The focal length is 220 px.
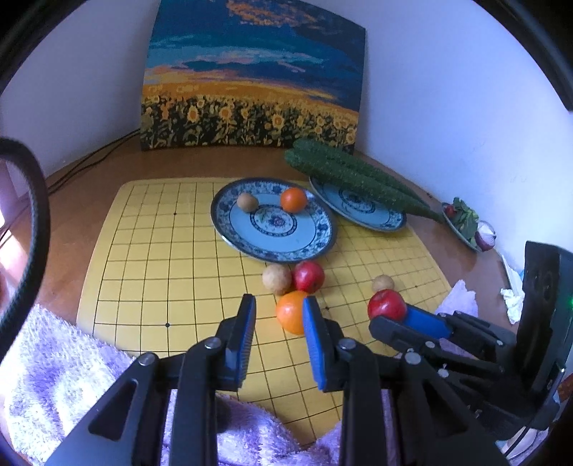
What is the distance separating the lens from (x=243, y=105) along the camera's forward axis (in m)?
0.362

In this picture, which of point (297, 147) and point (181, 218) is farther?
point (297, 147)

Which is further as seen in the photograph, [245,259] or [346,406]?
[245,259]

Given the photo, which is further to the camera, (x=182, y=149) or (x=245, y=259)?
(x=182, y=149)

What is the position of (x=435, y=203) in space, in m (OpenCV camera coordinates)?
(0.430, -0.112, 0.477)

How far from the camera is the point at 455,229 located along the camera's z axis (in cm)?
37.2

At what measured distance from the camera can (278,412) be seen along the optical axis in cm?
12.6

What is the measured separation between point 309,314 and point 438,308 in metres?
0.225

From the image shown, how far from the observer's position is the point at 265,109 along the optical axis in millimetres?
380

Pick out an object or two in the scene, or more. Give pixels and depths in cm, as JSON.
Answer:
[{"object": "small brown fruit", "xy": [247, 202], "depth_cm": 24.4}, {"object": "blue patterned plate", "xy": [229, 229], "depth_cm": 22.8}, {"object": "brown round fruit", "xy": [276, 279], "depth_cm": 18.2}, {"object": "orange", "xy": [294, 199], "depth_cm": 25.5}]

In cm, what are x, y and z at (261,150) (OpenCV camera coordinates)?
(-3.1, -19.0, 41.1)

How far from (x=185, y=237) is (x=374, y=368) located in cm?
20.8

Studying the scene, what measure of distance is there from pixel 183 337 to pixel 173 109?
1.249 feet

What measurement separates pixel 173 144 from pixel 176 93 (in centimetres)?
10.4

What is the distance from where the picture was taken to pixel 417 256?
0.944ft

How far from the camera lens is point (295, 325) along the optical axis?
0.158m

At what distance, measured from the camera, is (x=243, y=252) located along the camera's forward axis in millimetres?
201

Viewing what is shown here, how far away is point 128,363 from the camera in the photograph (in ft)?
0.374
